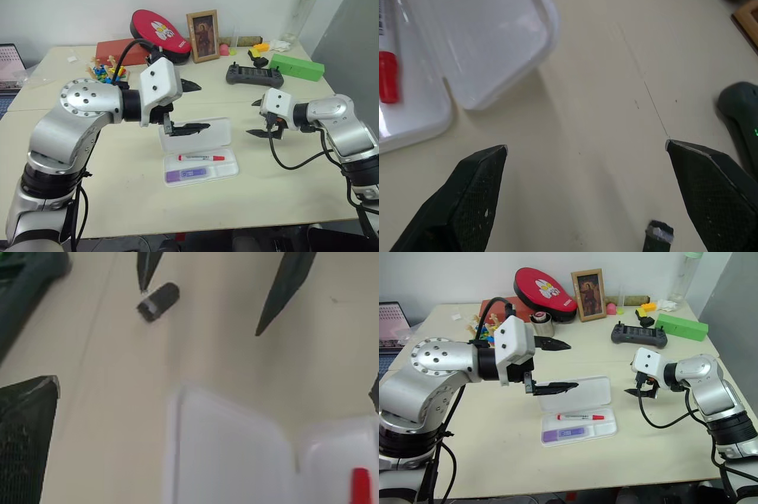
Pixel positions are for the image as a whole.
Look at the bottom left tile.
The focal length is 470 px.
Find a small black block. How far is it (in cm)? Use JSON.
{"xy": [158, 303], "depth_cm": 40.9}
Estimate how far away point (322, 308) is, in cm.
35.0
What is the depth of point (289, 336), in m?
0.346
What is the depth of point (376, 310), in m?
0.331
